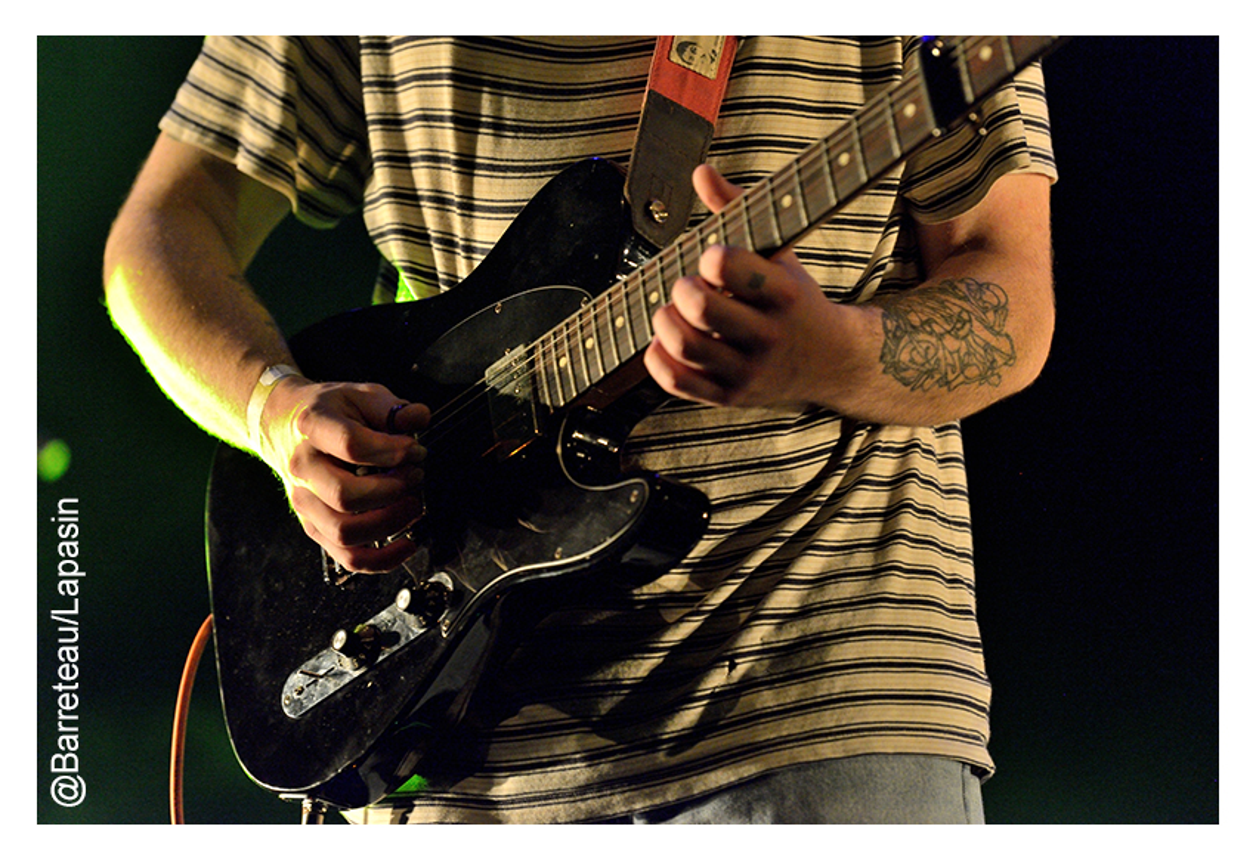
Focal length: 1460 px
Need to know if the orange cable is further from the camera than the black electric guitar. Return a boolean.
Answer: true
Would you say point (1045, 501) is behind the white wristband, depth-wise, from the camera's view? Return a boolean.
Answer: true
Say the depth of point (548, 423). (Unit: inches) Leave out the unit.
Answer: 37.4
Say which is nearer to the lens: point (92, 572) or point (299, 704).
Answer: point (299, 704)
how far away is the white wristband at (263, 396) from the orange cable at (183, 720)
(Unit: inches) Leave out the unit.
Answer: 12.9
